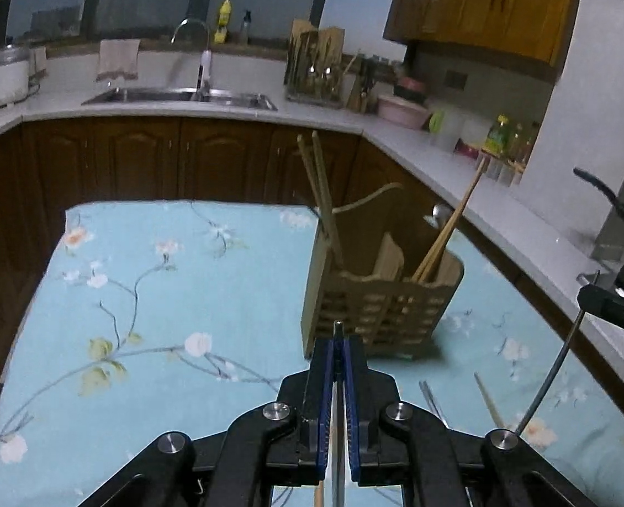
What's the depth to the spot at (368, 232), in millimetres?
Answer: 353 mm
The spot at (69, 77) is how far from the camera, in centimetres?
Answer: 126.5 cm
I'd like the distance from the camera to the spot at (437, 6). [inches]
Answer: 46.4 in
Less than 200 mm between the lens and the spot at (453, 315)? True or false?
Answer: false
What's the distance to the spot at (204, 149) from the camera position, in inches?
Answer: 47.6 in
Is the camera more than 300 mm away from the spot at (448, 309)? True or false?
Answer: true
